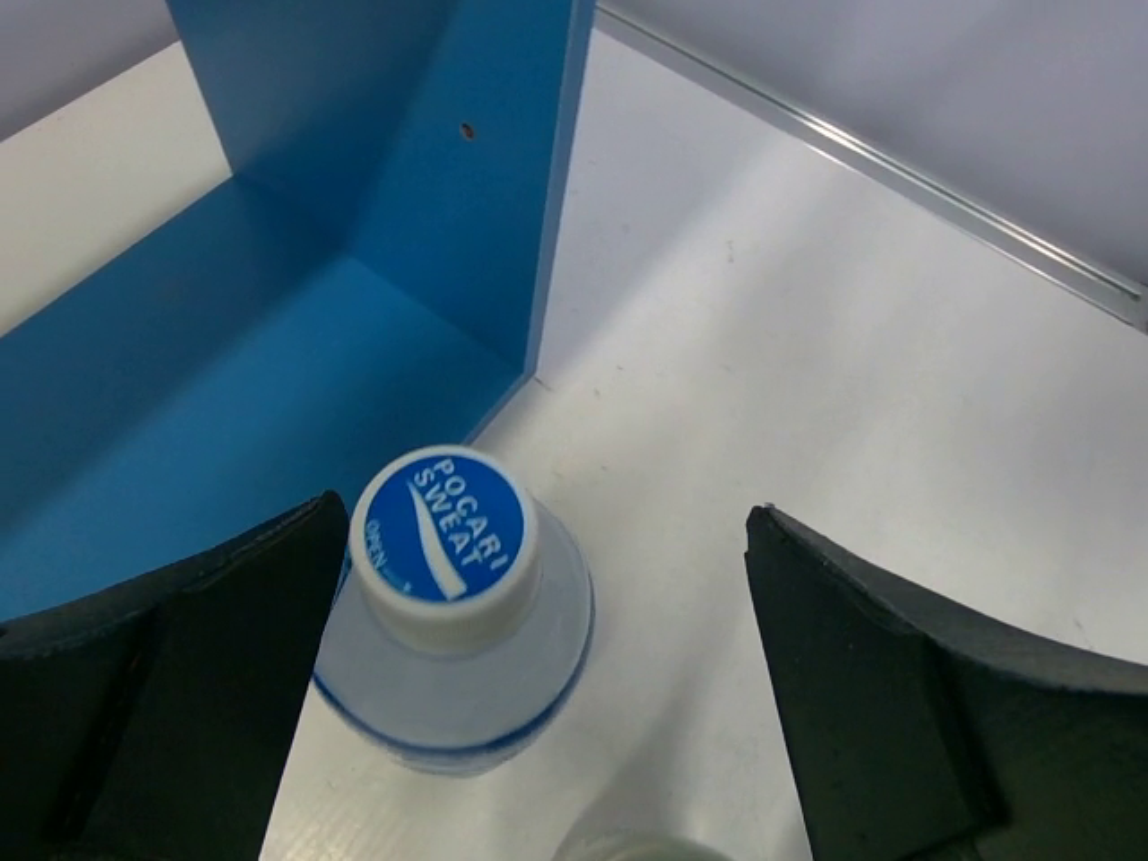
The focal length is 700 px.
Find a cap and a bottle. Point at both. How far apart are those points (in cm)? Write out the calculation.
Cap: pixel (443, 528), depth ≈ 10.9 cm
Bottle: pixel (460, 626), depth ≈ 10.7 cm
Offset in the image plane ≈ 1.5 cm
Depth offset = 10.9 - 10.7 = 0.2 cm
Straight-line distance = √(offset in the image plane² + depth offset²) = √(1.5² + 0.2²) = 1.5 cm
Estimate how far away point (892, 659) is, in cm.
8.2
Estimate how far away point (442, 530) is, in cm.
10.9
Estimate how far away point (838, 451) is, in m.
0.370
